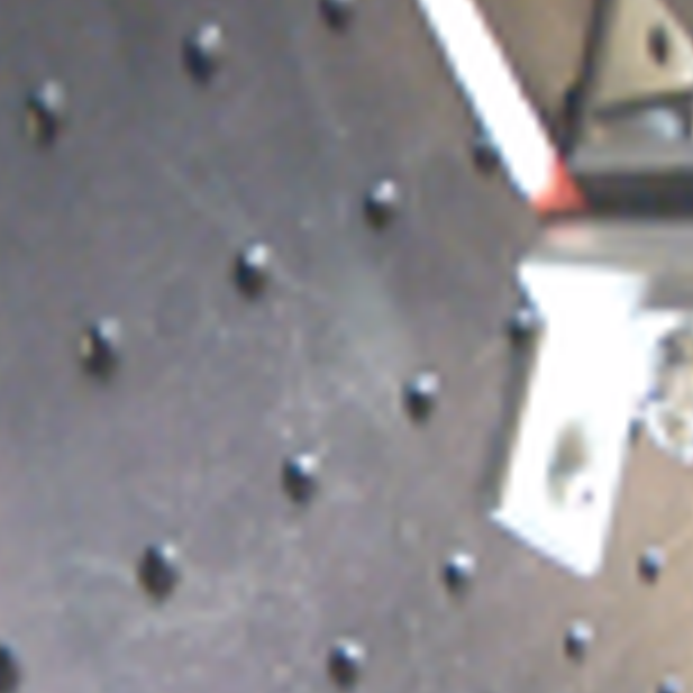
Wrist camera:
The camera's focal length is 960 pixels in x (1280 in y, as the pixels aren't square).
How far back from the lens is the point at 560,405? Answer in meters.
roughly 0.169 meters
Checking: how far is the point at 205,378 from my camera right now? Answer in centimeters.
roughly 13.1 centimeters
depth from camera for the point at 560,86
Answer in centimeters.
roughly 17.2 centimeters
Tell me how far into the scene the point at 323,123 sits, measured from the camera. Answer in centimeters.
roughly 14.2 centimeters
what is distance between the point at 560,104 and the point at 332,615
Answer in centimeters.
roughly 8.2 centimeters
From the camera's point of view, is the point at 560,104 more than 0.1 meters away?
yes
